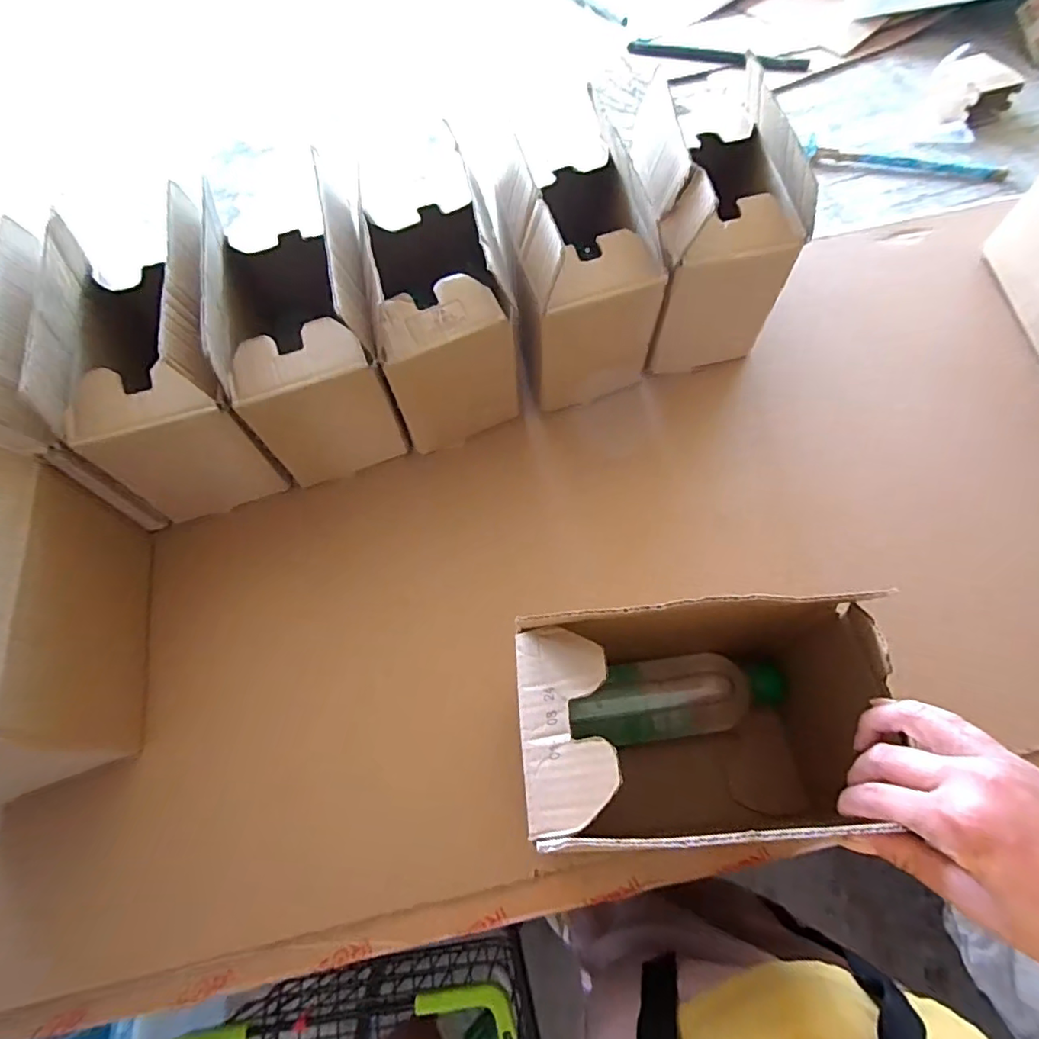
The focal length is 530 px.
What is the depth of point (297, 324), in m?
0.500
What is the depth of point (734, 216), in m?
0.518
